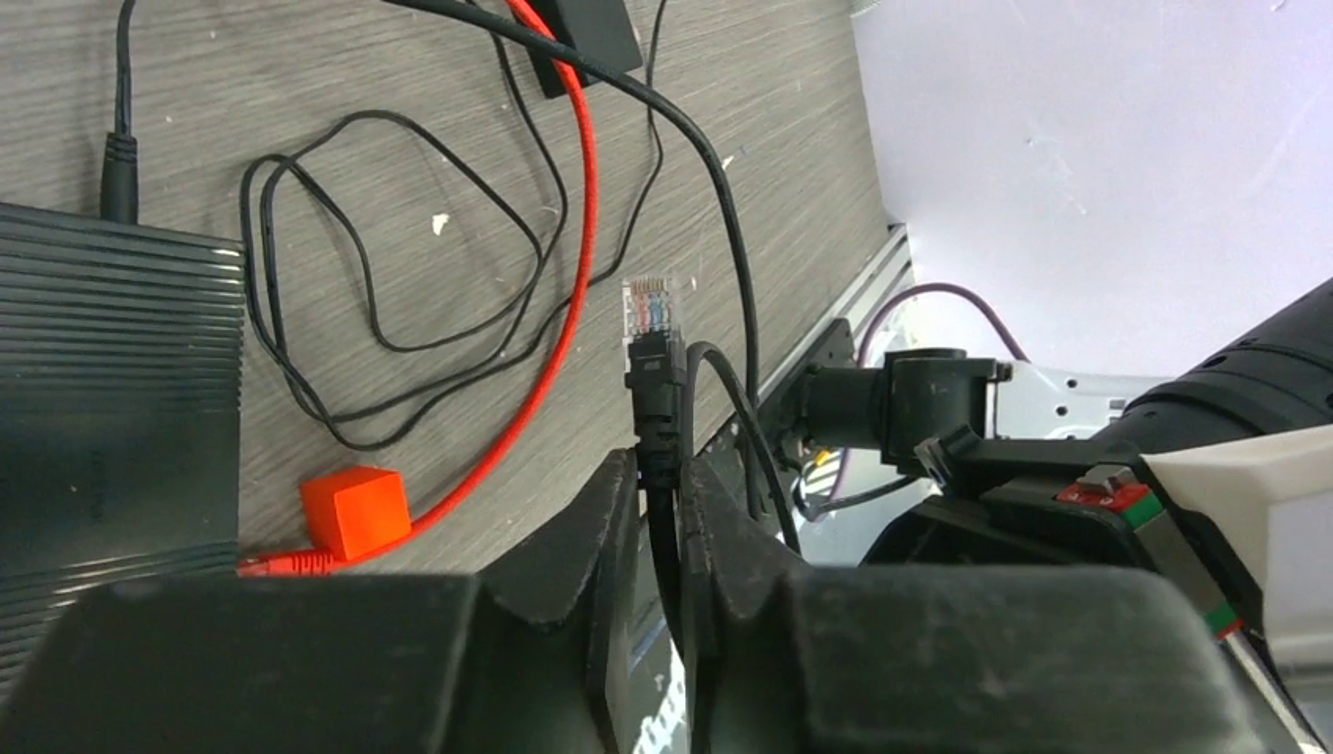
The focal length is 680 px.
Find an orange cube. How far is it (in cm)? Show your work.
Location: (359, 519)
Edges: (309, 526), (406, 495)
Size in pixels = √((406 - 309)² + (526 - 495)²) = 102 px
Physical size ≈ 3.3 cm
Distance from the camera = focal length · physical size / size in pixels = 680 · 3.3 / 102 = 22.0 cm
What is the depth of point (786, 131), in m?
0.529
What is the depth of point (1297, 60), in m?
0.519
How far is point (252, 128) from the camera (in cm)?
22.4
